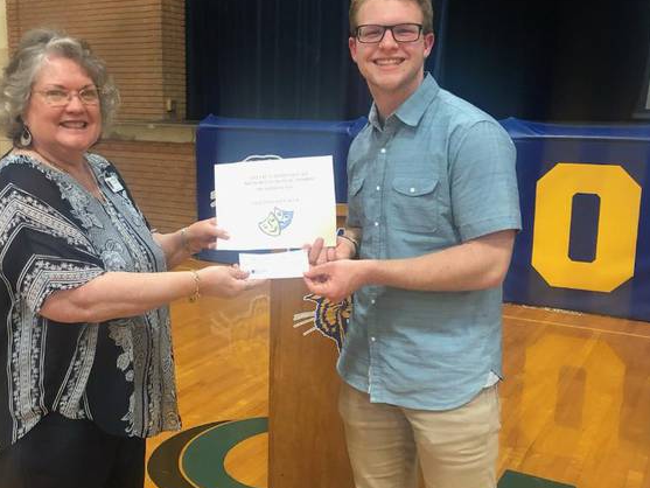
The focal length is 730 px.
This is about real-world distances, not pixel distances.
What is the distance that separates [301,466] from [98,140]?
1333 mm

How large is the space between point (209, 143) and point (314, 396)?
14.9ft

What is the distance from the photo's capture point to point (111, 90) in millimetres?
1530

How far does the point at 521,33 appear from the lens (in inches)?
269

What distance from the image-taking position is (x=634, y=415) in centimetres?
354

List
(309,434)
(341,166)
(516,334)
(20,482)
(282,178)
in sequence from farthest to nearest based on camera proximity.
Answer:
(341,166) > (516,334) > (309,434) > (282,178) > (20,482)

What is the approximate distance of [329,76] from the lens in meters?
7.51

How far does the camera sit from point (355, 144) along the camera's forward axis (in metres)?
1.71

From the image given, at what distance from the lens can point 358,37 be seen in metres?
1.47

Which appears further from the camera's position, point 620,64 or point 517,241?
point 620,64

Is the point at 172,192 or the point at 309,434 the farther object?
the point at 172,192

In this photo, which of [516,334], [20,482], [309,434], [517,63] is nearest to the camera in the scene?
[20,482]

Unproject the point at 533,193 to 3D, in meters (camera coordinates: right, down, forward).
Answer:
(1.46, -0.36, 5.23)

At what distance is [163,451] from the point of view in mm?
2992

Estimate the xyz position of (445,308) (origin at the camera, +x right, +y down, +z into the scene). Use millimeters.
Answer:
(242, 131, 1495)

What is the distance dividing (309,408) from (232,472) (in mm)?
714

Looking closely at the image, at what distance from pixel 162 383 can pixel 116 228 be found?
13.6 inches

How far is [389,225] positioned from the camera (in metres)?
1.53

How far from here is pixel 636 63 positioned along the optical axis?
6526 millimetres

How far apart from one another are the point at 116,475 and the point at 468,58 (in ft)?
20.2

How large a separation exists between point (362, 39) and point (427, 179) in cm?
31

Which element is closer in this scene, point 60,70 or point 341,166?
point 60,70

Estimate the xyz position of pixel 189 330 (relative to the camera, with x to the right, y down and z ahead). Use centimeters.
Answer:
(-88, 56, 467)
